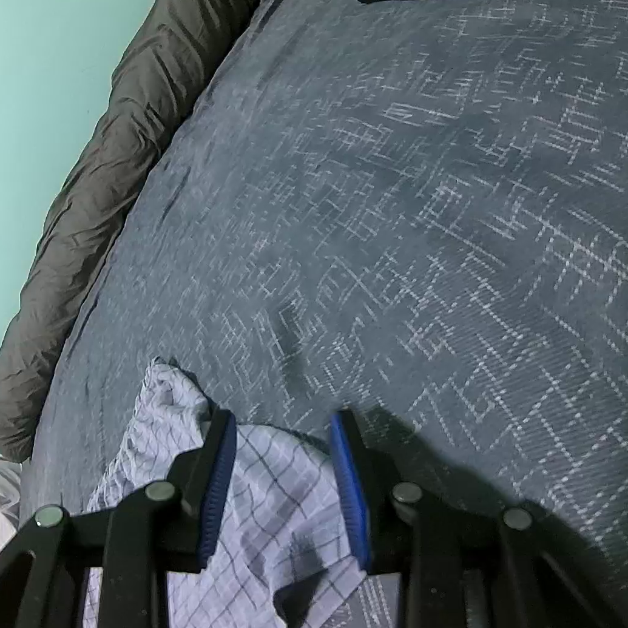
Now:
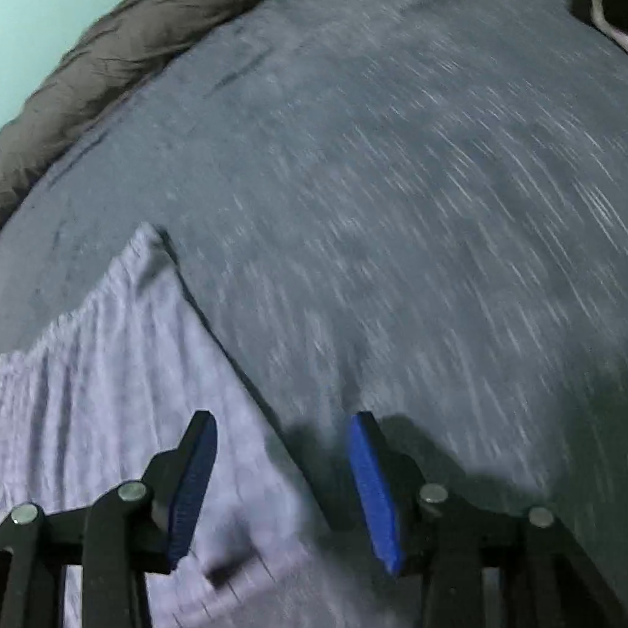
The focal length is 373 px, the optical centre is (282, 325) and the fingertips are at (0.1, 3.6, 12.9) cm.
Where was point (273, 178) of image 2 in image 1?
[210, 250]
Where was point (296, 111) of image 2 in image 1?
[214, 201]
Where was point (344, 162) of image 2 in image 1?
[248, 212]
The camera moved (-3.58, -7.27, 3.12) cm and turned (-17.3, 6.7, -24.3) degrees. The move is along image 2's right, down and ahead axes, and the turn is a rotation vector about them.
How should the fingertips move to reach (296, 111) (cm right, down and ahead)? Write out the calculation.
Match in image 1: (214, 201)
Lens distortion: too large to triangulate
Depth ≈ 24.7 cm
Right of the camera ≈ 1.1 cm
Down from the camera ≈ -16.1 cm
Offset = (right, down, depth) − fingertips = (1.1, -16.1, 24.7) − (0.1, 3.6, 12.9) = (1.0, -19.7, 11.8) cm
Between the fingers? no
